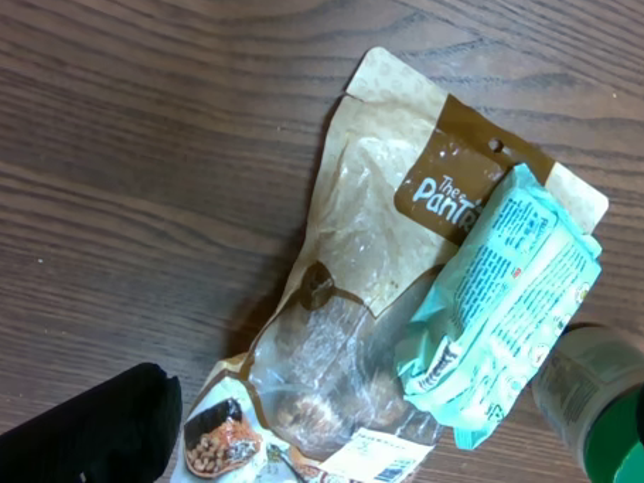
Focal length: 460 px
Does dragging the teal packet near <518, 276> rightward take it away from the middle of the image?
Yes
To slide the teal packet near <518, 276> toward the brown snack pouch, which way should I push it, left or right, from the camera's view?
Left
